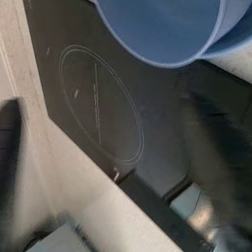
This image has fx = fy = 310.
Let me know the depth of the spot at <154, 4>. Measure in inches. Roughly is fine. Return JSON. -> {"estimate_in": 10}
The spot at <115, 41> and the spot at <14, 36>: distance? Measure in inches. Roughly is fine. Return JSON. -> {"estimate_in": 11}
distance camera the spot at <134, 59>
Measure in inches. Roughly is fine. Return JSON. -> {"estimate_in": 13}
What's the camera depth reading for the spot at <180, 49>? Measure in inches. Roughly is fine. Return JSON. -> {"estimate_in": 9}
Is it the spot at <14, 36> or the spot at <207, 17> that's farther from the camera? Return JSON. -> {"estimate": "spot at <14, 36>"}
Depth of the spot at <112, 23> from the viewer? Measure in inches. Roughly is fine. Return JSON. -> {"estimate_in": 9}
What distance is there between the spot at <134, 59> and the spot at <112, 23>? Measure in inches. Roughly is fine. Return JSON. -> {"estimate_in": 3}
